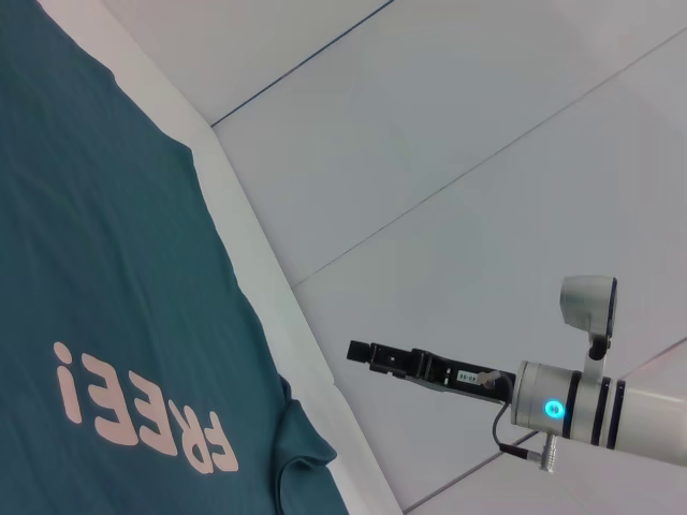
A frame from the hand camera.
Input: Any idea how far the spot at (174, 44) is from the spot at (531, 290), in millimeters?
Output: 661 millimeters
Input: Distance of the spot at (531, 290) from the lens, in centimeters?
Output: 89.5 centimeters
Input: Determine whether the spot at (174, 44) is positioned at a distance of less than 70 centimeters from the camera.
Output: No
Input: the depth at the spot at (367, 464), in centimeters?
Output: 82.2 centimeters
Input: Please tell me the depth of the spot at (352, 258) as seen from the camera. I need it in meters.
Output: 1.011 meters
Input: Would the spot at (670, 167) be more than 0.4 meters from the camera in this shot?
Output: Yes
